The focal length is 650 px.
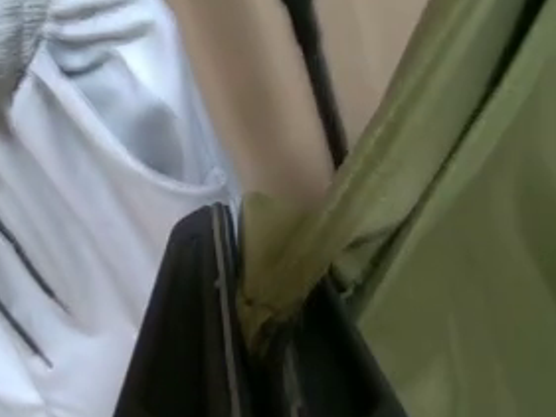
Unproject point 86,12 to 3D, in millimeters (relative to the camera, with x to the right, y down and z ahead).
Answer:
(-95, -96, 315)

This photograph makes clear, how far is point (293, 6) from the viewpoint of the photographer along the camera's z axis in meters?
0.64

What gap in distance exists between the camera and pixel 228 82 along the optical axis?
0.97m

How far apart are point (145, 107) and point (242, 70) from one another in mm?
647

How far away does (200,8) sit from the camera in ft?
2.94

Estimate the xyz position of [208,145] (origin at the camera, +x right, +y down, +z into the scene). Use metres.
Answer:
(-0.042, -0.037, 0.381)

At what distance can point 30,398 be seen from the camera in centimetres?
54.7

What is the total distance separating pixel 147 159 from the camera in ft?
1.18

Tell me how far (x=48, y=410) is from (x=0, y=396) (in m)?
0.05

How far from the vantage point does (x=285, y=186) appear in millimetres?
1110

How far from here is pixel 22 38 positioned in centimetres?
31.4

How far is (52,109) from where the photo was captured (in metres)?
0.34

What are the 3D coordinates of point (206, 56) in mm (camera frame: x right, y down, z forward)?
(-104, -213, 923)

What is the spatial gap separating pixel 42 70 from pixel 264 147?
0.73 meters

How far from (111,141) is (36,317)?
0.738 ft

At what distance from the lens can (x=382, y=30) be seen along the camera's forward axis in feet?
3.81
